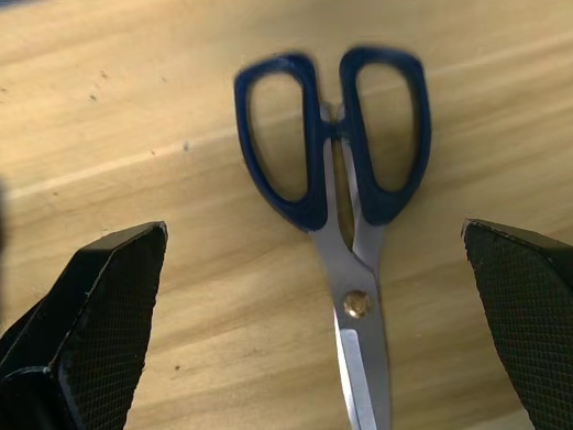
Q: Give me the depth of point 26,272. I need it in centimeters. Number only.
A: 17.6
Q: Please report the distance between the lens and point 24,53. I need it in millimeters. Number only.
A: 201
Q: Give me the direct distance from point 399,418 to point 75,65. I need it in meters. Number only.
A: 0.207
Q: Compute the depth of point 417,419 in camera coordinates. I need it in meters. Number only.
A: 0.162
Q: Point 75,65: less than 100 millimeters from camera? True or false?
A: false
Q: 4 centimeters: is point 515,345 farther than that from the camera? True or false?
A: true
